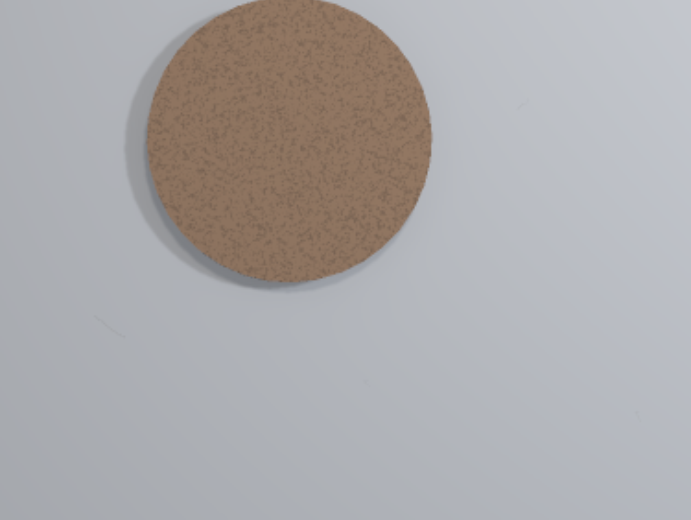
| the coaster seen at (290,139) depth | 0.322 metres |
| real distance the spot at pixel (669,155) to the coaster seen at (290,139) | 0.130 metres |
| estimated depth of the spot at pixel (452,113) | 0.332 metres |
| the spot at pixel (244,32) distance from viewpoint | 0.322 metres |
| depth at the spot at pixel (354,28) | 0.325 metres |
